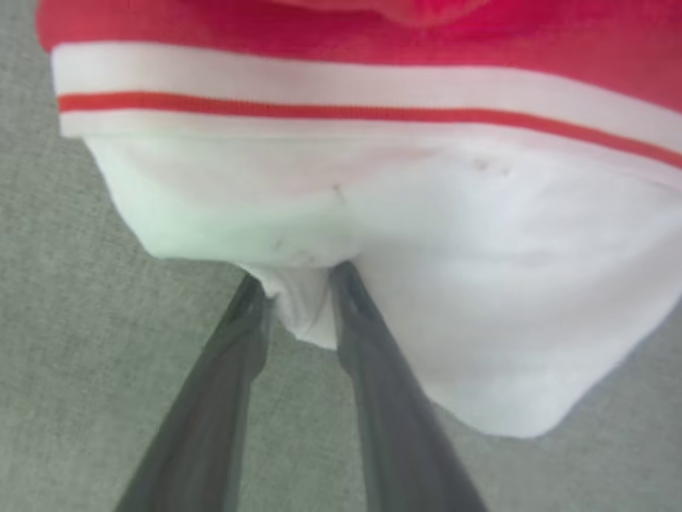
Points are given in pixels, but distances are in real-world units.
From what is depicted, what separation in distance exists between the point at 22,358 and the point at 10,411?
0.064ft

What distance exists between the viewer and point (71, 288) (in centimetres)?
8.4

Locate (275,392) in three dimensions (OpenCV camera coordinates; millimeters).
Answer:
(-18, 38, 96)

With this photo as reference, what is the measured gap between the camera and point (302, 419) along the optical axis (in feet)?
0.326

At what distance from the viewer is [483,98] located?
0.082 meters

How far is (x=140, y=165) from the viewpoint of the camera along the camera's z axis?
0.240ft

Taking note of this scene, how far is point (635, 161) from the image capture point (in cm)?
9.1

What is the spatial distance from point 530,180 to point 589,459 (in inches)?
3.92

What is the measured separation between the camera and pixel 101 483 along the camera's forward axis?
0.100m

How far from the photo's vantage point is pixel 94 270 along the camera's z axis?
0.083 metres

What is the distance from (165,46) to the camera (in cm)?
7.0

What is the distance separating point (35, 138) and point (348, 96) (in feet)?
0.246

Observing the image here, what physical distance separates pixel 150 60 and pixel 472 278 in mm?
92

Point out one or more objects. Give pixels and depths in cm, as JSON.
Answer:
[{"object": "white sleeve", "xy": [432, 284], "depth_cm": 9.3}]

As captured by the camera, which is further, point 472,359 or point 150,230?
point 472,359

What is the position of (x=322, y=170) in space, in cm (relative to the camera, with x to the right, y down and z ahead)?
(-0.4, -2.0, 8.0)

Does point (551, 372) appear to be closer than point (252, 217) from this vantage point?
No

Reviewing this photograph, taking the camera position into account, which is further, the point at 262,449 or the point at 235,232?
the point at 262,449
